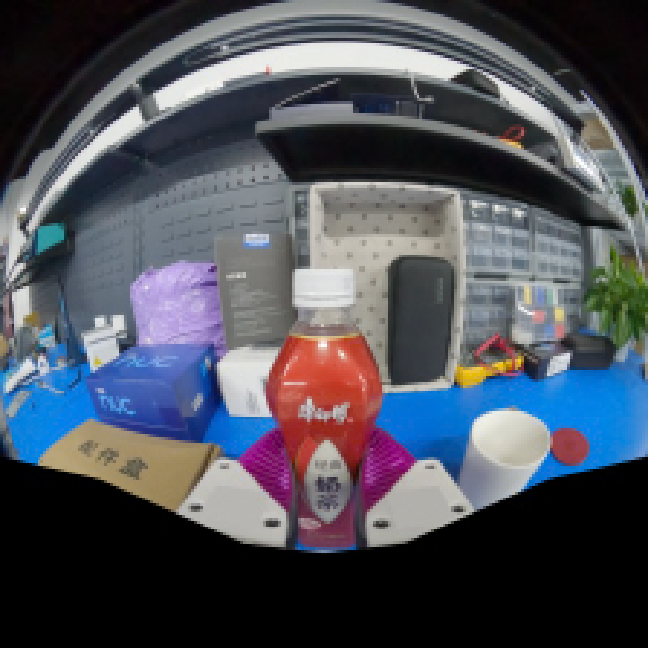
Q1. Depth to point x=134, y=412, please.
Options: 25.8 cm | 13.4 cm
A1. 25.8 cm

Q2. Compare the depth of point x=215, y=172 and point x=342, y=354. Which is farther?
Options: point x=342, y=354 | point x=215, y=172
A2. point x=215, y=172

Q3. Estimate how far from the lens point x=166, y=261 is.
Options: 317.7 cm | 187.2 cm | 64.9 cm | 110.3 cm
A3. 64.9 cm

